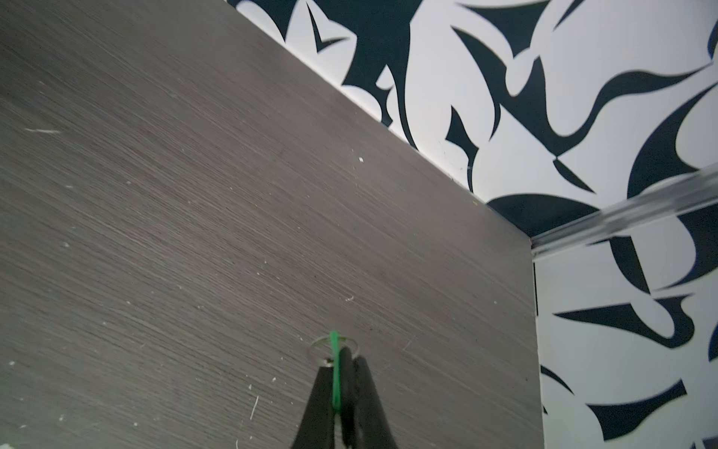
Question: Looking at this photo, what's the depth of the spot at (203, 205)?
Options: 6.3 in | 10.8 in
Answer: 10.8 in

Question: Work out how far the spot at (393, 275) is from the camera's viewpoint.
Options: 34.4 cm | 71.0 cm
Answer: 34.4 cm

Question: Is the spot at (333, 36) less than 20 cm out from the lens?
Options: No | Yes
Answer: No

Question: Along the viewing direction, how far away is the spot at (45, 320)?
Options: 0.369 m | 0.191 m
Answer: 0.191 m

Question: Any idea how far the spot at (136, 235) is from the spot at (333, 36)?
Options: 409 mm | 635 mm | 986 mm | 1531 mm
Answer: 409 mm

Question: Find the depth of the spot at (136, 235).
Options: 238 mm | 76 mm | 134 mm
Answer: 238 mm

